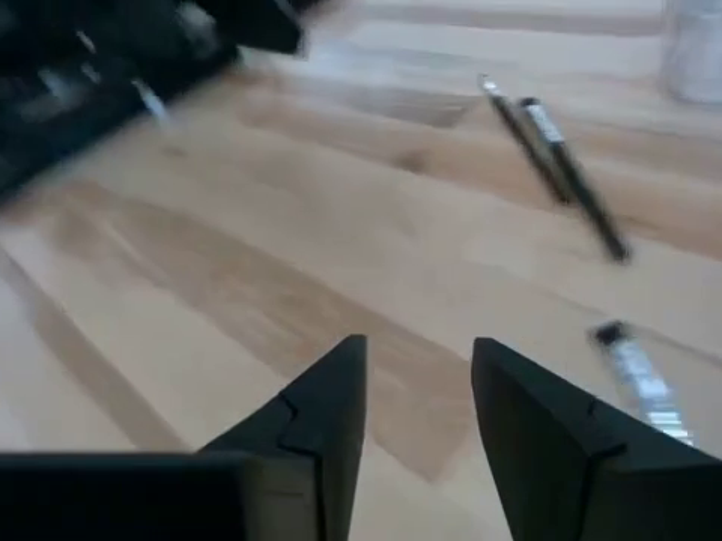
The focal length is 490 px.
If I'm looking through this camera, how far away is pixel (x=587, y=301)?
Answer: 18.8 cm
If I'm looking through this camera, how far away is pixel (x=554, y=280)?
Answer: 19.9 cm
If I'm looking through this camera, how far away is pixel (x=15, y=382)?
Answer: 24.4 cm
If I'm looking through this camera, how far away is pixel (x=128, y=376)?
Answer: 22.6 cm
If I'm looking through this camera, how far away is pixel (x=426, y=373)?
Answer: 18.6 cm
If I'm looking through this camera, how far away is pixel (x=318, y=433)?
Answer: 6.3 cm
